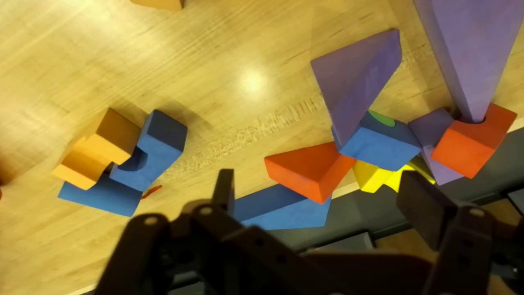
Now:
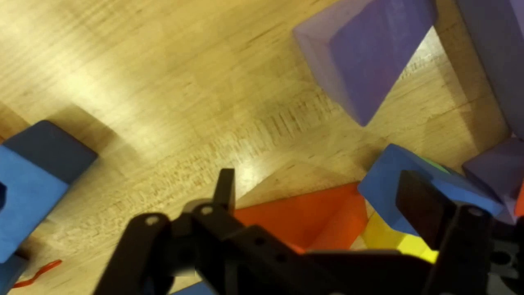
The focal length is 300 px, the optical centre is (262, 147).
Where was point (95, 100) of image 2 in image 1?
[186, 97]
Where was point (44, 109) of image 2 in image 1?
[154, 103]
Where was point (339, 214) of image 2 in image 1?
[338, 160]
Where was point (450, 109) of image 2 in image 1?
[417, 93]
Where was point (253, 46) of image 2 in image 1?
[289, 63]
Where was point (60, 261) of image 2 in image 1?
[161, 186]
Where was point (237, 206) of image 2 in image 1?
[273, 153]
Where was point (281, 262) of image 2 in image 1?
on the gripper
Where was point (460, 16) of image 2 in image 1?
[428, 39]
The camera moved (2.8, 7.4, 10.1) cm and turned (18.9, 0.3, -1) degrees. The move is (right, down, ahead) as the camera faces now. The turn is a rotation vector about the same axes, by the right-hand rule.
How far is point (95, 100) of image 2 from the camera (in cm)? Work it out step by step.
In image 1: (186, 97)
Lens distortion: small
With the camera's turn undone = (186, 97) rotated by (-18.9, -0.3, 1) degrees = (184, 196)
Disparity in y = 196 - 100 = 96 px
Pixels from centre = 196 - 147 = 49 px
Depth = (focal length * move down - pixels from centre * move ahead) / disparity = (300 * 7.4 - 49 * 10.1) / 96 = (2220 - 494.9) / 96 = 1725.1 / 96 = 18.0 cm
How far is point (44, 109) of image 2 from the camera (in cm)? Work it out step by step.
In image 1: (154, 103)
Lens distortion: small
With the camera's turn undone = (154, 103) rotated by (-18.9, -0.3, 1) degrees = (152, 201)
Disparity in x = 152 - 44 = 108 px
Pixels from centre = 152 - 262 = -110 px
Depth = (focal length * move right - pixels from centre * move ahead) / disparity = (300 * 2.8 - (-110) * 10.1) / 108 = (840 - (-1111)) / 108 = 1951 / 108 = 18.1 cm
